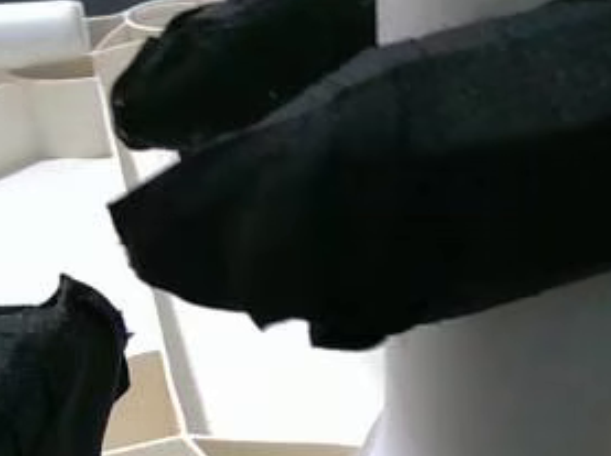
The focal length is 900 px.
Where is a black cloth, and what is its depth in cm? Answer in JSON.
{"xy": [475, 166], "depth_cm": 6.2}
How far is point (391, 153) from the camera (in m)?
0.061
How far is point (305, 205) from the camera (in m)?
0.063
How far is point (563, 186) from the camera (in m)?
0.065
